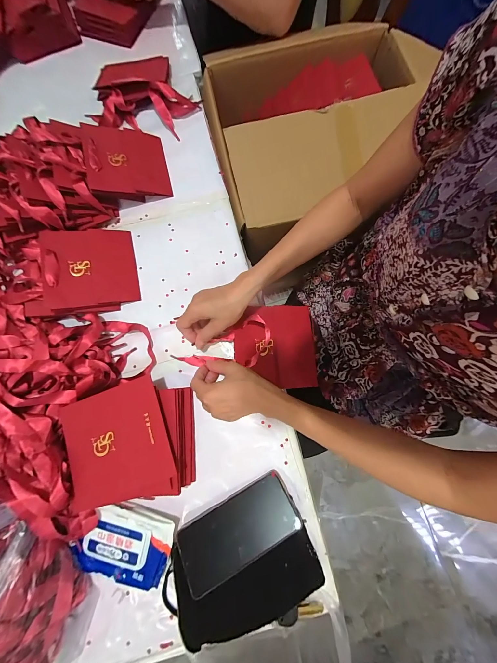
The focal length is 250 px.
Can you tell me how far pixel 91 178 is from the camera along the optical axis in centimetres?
43.1

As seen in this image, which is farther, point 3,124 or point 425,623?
point 425,623

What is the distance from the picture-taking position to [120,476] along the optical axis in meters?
0.36

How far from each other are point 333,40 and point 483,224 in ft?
2.07

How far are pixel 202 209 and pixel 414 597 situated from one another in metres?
1.61

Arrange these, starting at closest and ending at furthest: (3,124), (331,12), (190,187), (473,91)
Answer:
(473,91) → (190,187) → (3,124) → (331,12)

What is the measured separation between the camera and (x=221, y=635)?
13.64 inches

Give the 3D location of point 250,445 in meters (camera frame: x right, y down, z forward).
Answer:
(0.003, 0.177, 0.414)

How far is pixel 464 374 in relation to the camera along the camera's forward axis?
0.792 feet

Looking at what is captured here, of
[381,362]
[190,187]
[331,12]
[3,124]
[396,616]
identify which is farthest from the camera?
[396,616]

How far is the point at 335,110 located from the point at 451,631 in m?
1.85

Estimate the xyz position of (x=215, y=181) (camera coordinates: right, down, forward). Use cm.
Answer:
(-6.7, -30.6, 49.2)

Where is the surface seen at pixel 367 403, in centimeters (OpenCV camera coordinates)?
(22.5, 13.1, 48.6)

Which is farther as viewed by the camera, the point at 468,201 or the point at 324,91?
the point at 324,91

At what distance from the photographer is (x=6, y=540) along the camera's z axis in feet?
1.11

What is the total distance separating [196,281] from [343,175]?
441mm

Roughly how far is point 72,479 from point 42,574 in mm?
114

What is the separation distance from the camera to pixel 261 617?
1.131ft

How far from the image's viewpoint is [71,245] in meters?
0.43

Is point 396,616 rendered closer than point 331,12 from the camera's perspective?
No

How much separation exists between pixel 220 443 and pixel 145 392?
14.4cm

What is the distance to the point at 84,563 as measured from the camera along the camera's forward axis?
15.14 inches

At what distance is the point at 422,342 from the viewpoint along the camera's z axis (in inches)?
10.82
